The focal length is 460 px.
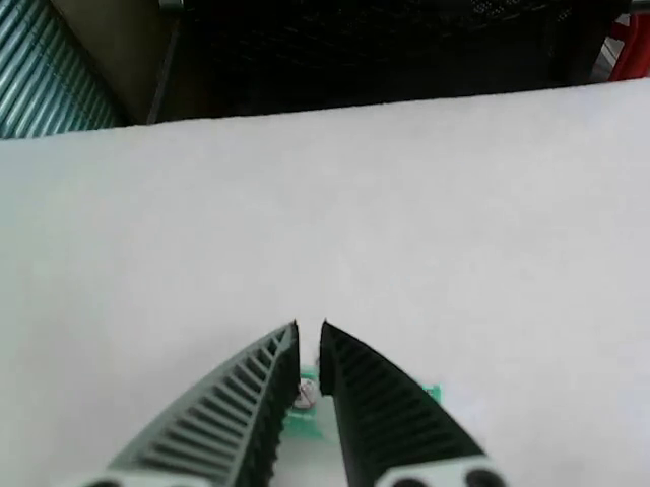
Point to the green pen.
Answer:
[437,392]

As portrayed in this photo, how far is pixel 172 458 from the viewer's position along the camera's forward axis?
8.3 centimetres

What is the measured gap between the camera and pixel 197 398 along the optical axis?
9.8 cm

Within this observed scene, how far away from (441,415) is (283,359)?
0.133 ft

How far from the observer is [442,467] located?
0.077m

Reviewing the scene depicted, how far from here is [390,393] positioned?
0.099 m

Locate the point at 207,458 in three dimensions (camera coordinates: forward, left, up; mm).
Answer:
(84, 20, -40)

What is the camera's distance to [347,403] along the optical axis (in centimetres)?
9.9

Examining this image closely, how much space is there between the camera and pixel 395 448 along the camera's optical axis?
3.29 inches

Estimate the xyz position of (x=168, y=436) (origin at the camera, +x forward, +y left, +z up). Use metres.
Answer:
(0.088, 0.028, -0.038)

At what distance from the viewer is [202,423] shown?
3.57 inches

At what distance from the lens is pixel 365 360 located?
4.39 inches
